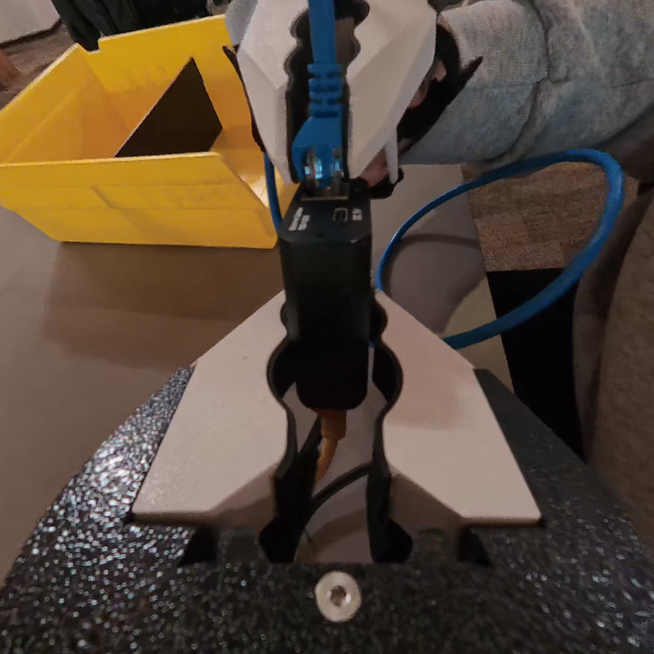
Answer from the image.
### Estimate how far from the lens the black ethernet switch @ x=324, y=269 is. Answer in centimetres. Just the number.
8.7

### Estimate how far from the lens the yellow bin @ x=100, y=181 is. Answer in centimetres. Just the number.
29.8

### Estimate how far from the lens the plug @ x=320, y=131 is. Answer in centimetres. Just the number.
9.8

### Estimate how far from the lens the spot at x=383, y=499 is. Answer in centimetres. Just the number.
7.5

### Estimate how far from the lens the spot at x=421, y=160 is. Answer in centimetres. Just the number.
26.2

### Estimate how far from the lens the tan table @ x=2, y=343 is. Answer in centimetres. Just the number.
35.3

